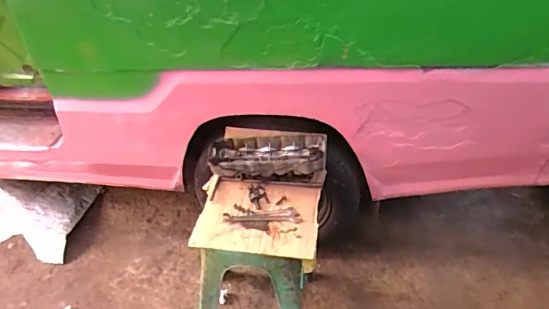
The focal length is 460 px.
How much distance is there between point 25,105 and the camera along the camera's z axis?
1524mm

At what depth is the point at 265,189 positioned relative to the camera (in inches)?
49.10

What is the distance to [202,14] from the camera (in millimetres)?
1097

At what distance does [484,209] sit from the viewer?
1.797 m

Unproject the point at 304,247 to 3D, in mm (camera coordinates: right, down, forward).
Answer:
(73, 224, 1095)

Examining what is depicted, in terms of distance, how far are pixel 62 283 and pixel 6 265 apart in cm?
24.8

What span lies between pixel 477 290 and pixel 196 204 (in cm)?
106.8

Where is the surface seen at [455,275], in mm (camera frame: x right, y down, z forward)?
(628, 420, 1581)

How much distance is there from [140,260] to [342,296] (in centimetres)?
72.0

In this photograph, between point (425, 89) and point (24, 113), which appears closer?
point (425, 89)

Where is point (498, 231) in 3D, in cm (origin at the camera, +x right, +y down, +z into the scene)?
(89.3, 30.7, 181.6)

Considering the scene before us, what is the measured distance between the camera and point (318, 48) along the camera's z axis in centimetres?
112.1

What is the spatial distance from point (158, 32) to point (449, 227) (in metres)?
1.257

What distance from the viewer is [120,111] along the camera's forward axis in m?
1.328

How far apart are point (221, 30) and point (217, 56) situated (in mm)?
77

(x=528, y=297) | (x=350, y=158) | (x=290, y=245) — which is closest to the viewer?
(x=290, y=245)

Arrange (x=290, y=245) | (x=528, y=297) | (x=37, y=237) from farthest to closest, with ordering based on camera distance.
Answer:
(x=37, y=237) > (x=528, y=297) > (x=290, y=245)

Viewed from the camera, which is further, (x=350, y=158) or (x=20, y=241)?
(x=20, y=241)

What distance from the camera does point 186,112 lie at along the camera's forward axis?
1286mm

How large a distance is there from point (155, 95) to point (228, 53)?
257 mm

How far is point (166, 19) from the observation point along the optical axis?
1119 millimetres

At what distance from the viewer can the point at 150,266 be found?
1608 millimetres

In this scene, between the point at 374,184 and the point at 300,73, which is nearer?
the point at 300,73
